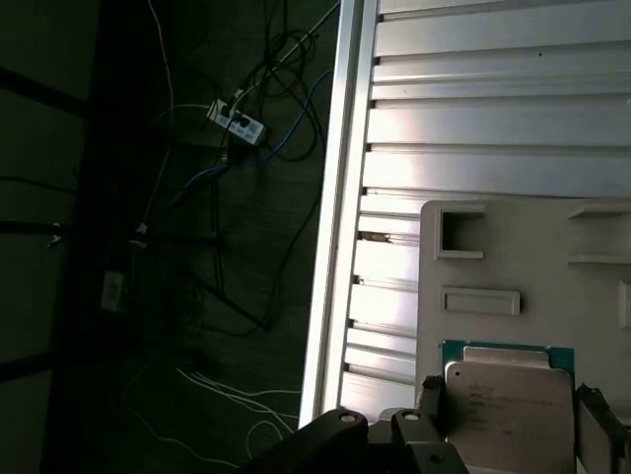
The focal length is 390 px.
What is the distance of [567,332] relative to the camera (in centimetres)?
27.9

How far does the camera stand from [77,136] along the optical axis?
1.345 m

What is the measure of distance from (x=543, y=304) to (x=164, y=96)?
4.320 ft

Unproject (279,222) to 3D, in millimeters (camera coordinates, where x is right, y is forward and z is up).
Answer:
(-99, 1139, 64)

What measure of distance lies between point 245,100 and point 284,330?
70.6 centimetres

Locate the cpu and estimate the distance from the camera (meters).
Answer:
(507, 400), 0.142 meters

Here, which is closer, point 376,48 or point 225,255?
point 376,48

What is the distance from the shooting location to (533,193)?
0.297 meters

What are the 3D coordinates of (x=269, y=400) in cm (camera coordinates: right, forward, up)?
(-12.6, 111.4, -44.5)

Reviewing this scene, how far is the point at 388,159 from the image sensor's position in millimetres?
336

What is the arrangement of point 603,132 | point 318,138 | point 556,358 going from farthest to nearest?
point 318,138 > point 603,132 > point 556,358

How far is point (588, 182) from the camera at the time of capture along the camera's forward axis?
0.933 feet

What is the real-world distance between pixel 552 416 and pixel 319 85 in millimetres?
1103

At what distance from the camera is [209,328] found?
1208 millimetres

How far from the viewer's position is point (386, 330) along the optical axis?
0.330 meters

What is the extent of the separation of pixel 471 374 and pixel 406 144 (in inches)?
8.95

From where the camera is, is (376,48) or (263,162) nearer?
(376,48)

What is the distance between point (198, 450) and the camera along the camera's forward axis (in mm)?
1192
